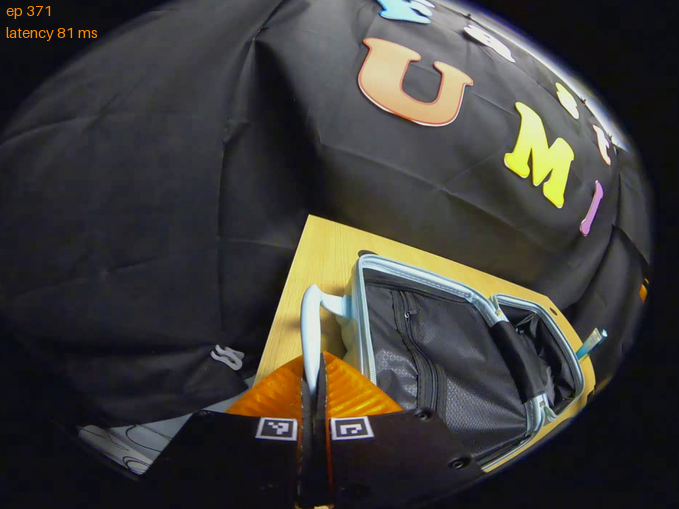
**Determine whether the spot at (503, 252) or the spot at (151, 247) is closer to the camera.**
spot at (151, 247)

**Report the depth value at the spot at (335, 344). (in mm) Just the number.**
219

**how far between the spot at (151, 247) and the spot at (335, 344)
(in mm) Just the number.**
418

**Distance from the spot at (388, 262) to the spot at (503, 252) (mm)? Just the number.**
574

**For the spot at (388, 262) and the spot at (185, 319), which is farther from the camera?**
spot at (185, 319)

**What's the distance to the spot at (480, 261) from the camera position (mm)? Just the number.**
626

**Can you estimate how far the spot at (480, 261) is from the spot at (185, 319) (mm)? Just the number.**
879

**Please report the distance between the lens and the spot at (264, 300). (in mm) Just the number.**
683

